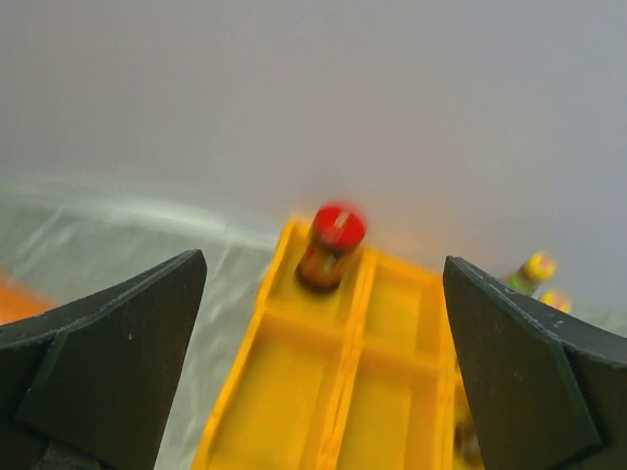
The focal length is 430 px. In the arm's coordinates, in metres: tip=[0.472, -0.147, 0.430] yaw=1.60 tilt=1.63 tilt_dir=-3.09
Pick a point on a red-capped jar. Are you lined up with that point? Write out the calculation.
Red-capped jar: at (332, 244)
Going straight down, the gripper lands: below the image
Offset right in the image ≈ 0.080 m
Offset up in the image ≈ 0.233 m
Image right, in the arm's axes = (cos(yaw), sin(yaw)) = (cos(1.60), sin(1.60)) = (-0.029, 1.000)
Image up, in the arm's axes = (-sin(yaw), cos(yaw)) = (-1.000, -0.029)
Move = offset right * image right + offset up * image up = 0.080 * (-0.029, 1.000) + 0.233 * (-1.000, -0.029) = (-0.235, 0.073) m
New position = tip + move = (0.472, -0.147) + (-0.235, 0.073) = (0.237, -0.074) m
Length of the move = sqrt((-0.235)^2 + 0.073^2) = 0.246 m
Lined up (within 0.02 m)? 0.246 >= 0.02, so no
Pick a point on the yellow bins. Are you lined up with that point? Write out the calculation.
Yellow bins: at (344, 373)
Going straight down, the gripper lands: below the image
Offset right in the image ≈ 0.116 m
Offset up in the image ≈ 0.104 m
Image right, in the arm's axes = (cos(yaw), sin(yaw)) = (cos(1.60), sin(1.60)) = (-0.029, 1.000)
Image up, in the arm's axes = (-sin(yaw), cos(yaw)) = (-1.000, -0.029)
Move = offset right * image right + offset up * image up = 0.116 * (-0.029, 1.000) + 0.104 * (-1.000, -0.029) = (-0.107, 0.113) m
New position = tip + move = (0.472, -0.147) + (-0.107, 0.113) = (0.365, -0.034) m
Length of the move = sqrt((-0.107)^2 + 0.113^2) = 0.156 m
Lined up (within 0.02 m)? 0.156 >= 0.02, so no
